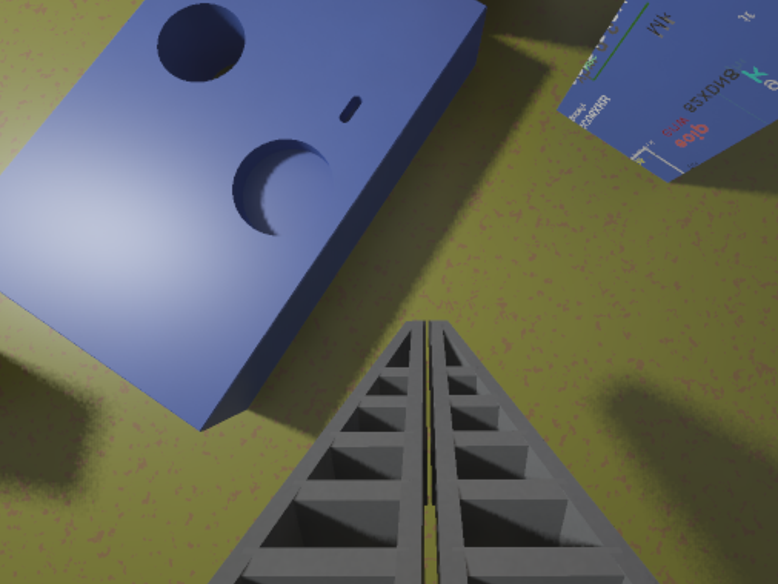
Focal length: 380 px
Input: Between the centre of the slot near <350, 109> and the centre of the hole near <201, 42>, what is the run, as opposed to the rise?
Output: Roughly 6.5cm.
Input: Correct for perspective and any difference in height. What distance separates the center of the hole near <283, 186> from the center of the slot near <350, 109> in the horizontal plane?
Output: Roughly 3.9cm.
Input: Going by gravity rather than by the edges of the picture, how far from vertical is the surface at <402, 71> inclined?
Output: Roughly 90 degrees.
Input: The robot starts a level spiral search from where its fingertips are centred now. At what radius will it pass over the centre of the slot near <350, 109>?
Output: Roughly 8.9cm.
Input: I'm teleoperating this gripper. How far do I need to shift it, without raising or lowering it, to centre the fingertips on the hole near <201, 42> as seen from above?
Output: Roughly 14.2cm.
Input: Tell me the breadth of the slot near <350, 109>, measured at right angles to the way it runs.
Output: Roughly 0.4cm.
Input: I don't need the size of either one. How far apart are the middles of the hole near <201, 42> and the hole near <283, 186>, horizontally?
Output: Roughly 6.8cm.
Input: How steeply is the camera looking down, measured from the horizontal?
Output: Roughly 83 degrees.
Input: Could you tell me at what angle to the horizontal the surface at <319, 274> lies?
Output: Roughly 90 degrees.
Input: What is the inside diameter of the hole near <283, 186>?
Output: Roughly 3.7cm.
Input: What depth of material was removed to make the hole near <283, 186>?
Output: Roughly 0.8cm.
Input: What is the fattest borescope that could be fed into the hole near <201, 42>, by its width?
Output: Roughly 3.4cm.
